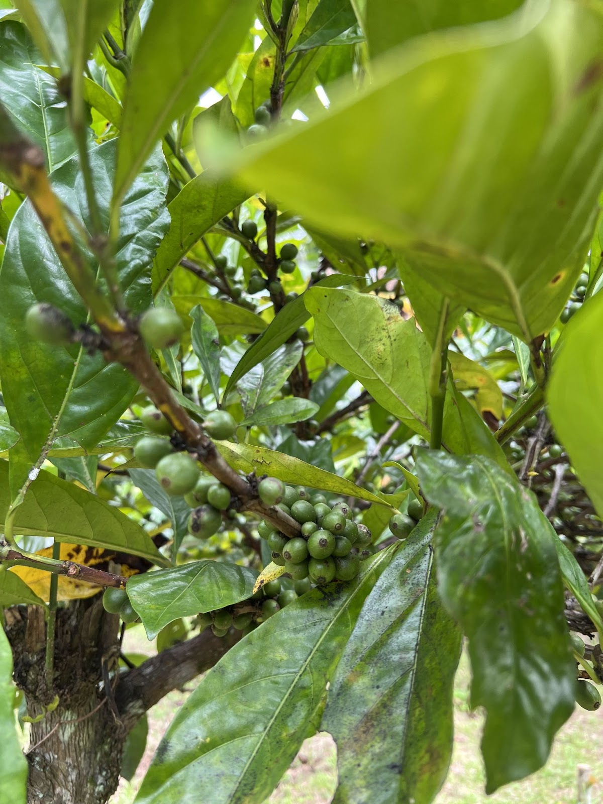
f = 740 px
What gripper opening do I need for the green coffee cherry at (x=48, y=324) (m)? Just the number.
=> 0.011
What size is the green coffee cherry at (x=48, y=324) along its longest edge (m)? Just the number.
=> 0.016
